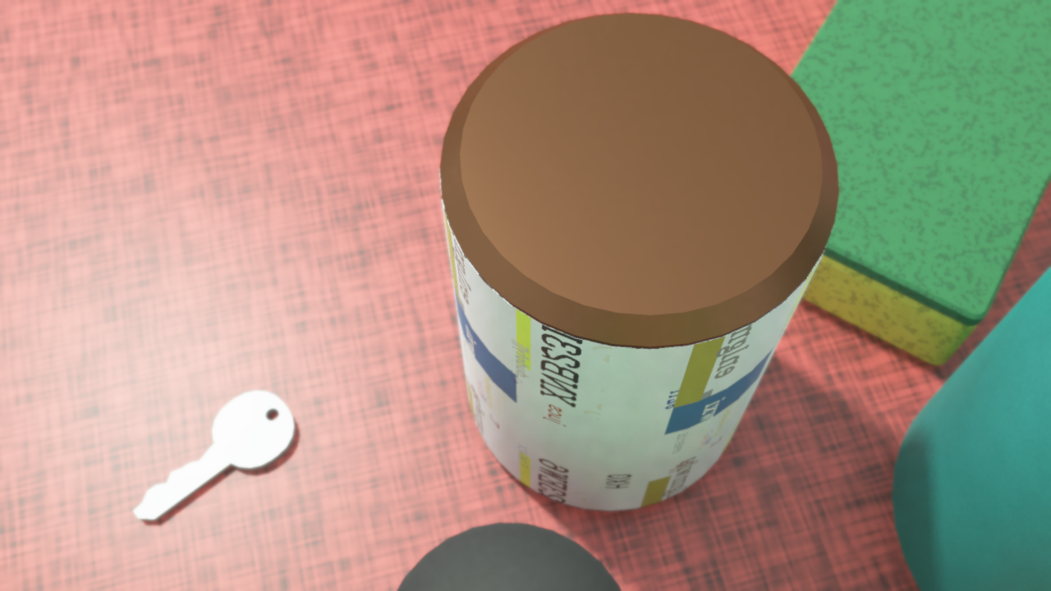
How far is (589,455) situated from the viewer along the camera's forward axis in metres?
0.235

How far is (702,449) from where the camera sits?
0.246 metres

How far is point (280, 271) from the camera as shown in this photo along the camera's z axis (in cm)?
30.9

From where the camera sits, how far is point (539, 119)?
0.651ft

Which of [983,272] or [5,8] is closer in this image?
[983,272]

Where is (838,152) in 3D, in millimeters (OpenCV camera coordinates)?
(85, -39, 289)

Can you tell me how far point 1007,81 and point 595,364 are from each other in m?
0.179

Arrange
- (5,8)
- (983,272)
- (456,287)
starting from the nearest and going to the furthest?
(456,287), (983,272), (5,8)

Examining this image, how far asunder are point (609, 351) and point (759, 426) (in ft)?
0.381

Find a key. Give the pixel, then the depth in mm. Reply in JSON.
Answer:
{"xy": [231, 446], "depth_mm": 281}

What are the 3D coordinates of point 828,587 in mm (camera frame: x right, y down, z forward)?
(76, 73, 267)

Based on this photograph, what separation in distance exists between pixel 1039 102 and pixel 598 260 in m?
0.178

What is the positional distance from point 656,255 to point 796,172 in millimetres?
31

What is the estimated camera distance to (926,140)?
0.291 metres

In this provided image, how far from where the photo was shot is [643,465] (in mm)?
240

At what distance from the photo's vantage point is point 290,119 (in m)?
0.334

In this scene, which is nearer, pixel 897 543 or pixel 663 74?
pixel 663 74

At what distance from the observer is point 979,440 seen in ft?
0.731
